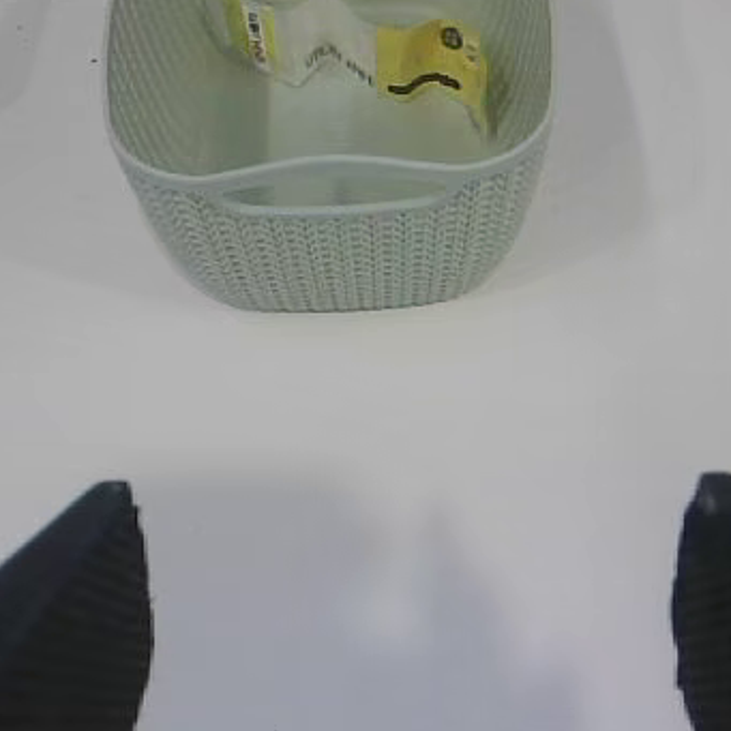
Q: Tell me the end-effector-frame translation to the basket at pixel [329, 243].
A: 2.2 cm to the left / 6.0 cm down / 23.1 cm forward
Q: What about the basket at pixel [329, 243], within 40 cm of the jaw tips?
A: yes
